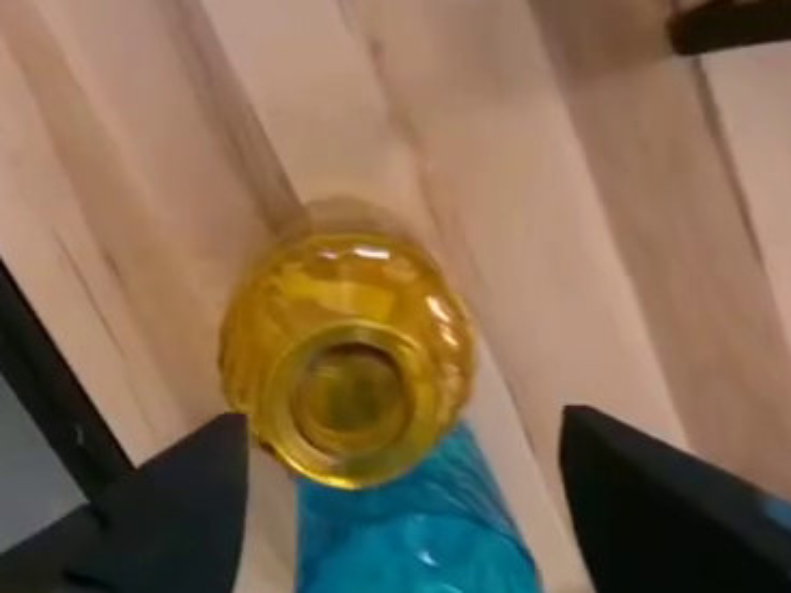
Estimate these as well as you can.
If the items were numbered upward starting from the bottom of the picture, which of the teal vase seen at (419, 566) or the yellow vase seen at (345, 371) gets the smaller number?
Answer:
The teal vase.
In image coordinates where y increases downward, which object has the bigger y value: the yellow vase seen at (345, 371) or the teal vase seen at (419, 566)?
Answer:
The teal vase.
